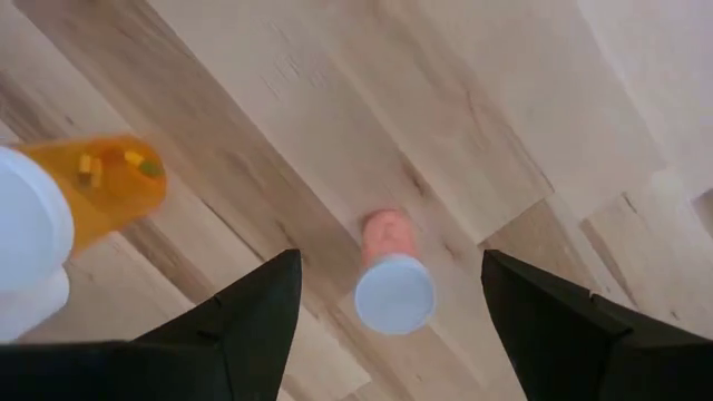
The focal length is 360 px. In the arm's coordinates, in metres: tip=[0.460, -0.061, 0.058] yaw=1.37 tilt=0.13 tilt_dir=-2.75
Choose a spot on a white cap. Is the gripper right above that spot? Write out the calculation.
White cap: at (393, 294)
Where the gripper would land: (396, 258)
Error right in the image ≈ 0.000 m
Error up in the image ≈ -0.011 m
Image right, in the arm's axes = (cos(yaw), sin(yaw)) = (cos(1.37), sin(1.37)) = (0.199, 0.980)
Image up, in the arm's axes = (-sin(yaw), cos(yaw)) = (-0.980, 0.199)
Move = error right × image right + error up × image up = 0.000 × (0.199, 0.980) + (-0.011) × (-0.980, 0.199) = (0.011, -0.002) m
Target = tip + move = (0.460, -0.061) + (0.011, -0.002) = (0.471, -0.063) m
Length of the move = √(0.011² + (-0.002)²) = 0.011 m
Lined up (within 0.02 m)? 0.011 < 0.02, so yes
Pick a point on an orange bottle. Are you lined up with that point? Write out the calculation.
Orange bottle: at (106, 183)
Where the gripper would land: (396, 258)
Error right in the image ≈ -0.111 m
Error up in the image ≈ 0.017 m
Image right, in the arm's axes = (cos(yaw), sin(yaw)) = (cos(1.37), sin(1.37)) = (0.199, 0.980)
Image up, in the arm's axes = (-sin(yaw), cos(yaw)) = (-0.980, 0.199)
Move = error right × image right + error up × image up = -0.111 × (0.199, 0.980) + 0.017 × (-0.980, 0.199) = (-0.039, -0.105) m
Target = tip + move = (0.460, -0.061) + (-0.039, -0.105) = (0.421, -0.166) m
Length of the move = √((-0.039)² + (-0.105)²) = 0.112 m
Lined up (within 0.02 m)? 0.112 ≥ 0.02, so no
